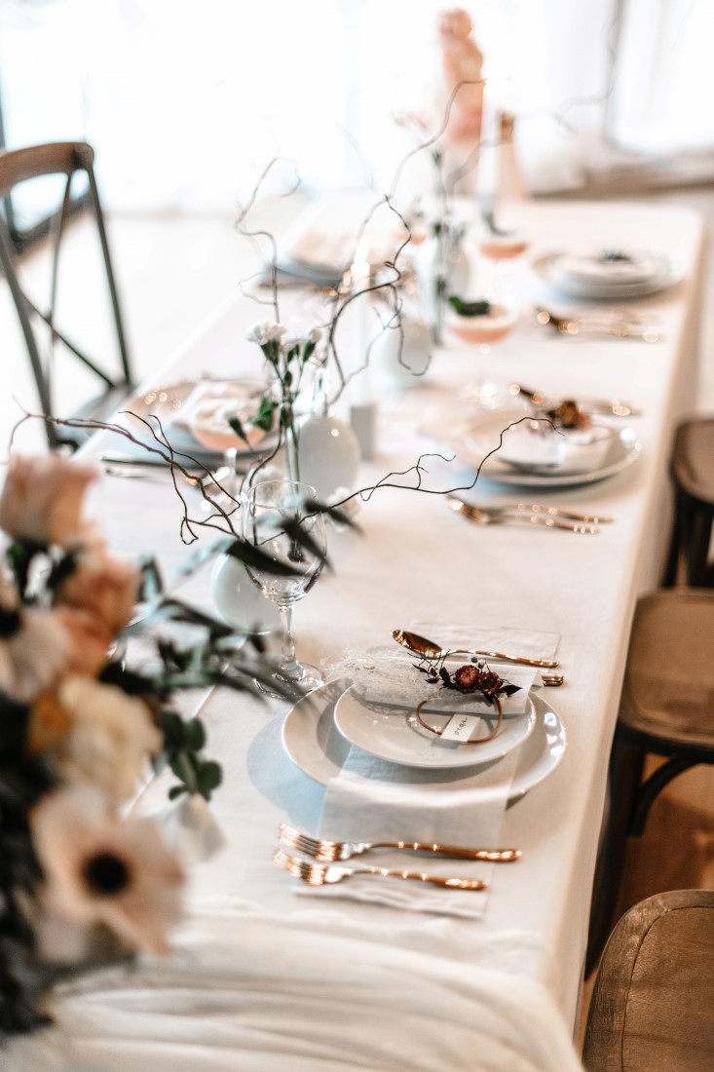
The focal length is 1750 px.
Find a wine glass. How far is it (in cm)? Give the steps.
Pixel: (289, 561)
Endpoints: (279, 480), (300, 690)
Span in pixels = sqrt((300 - 279)^2 + (690 - 480)^2) = 211 px
True span: about 19.8 cm
Distance from the camera = focal length * true span / span in pixels = 1750 * 19.8 / 211 = 164.2 cm
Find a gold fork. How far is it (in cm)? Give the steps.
Pixel: (358, 848)
Endpoints: (281, 839), (519, 857)
Span in pixels = sqrt((519 - 281)^2 + (857 - 839)^2) = 239 px
True span: about 20.1 cm
Distance from the camera = focal length * true span / span in pixels = 1750 * 20.1 / 239 = 147.2 cm
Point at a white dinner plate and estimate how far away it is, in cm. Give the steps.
Pixel: (334, 748)
Endpoints: (283, 733), (564, 752)
Span in pixels = sqrt((564 - 283)^2 + (752 - 733)^2) = 282 px
True span: about 25.3 cm
Distance from the camera = focal length * true span / span in pixels = 1750 * 25.3 / 282 = 157.0 cm
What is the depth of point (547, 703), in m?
1.633
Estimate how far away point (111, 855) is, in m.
1.152
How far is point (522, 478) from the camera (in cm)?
205.8
